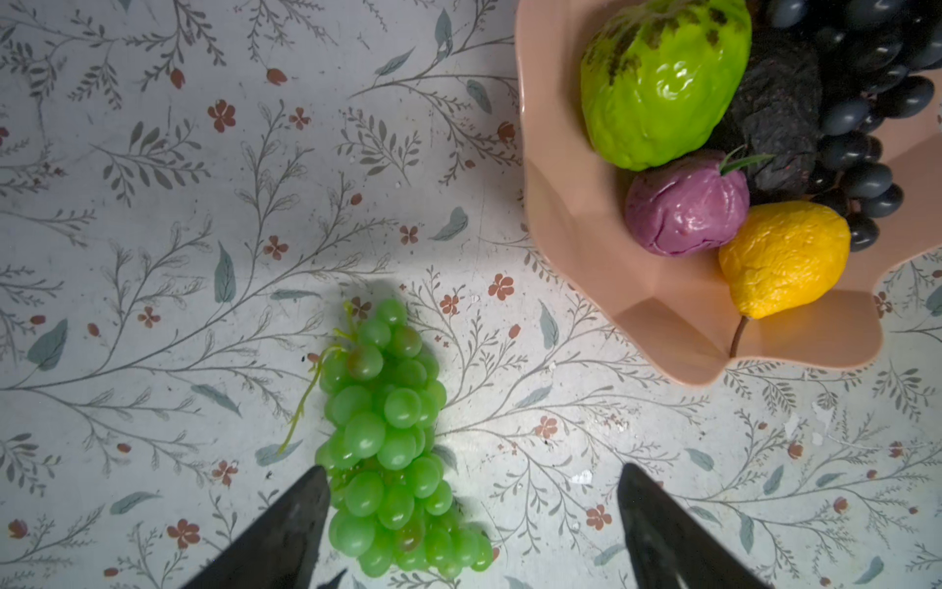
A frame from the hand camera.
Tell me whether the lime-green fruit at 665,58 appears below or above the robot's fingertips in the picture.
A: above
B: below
A
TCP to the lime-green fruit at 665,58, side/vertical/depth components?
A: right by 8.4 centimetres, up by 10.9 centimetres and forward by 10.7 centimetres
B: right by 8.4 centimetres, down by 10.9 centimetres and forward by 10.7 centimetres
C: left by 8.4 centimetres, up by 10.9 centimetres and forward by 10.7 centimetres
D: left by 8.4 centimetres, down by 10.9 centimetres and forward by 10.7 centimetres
A
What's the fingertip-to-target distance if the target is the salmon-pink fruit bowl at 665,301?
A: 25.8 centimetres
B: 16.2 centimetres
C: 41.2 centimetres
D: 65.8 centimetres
B
